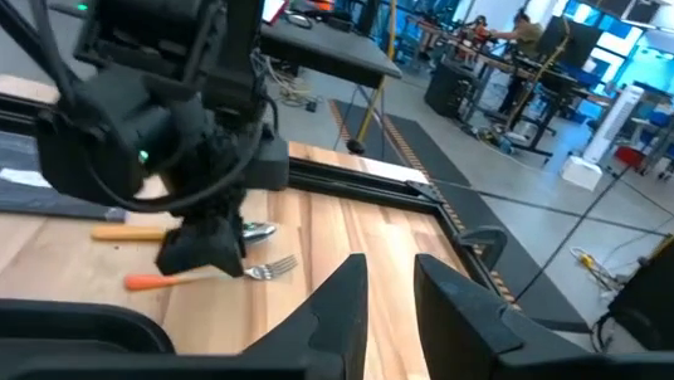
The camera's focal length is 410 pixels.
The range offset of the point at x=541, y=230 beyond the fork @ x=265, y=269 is 2.47 m.
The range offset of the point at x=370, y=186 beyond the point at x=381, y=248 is 0.15 m.
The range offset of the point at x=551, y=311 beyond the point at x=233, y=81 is 1.58 m.
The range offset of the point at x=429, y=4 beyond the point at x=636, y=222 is 1.24 m.
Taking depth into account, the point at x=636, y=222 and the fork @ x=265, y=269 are 4.49 m apart.
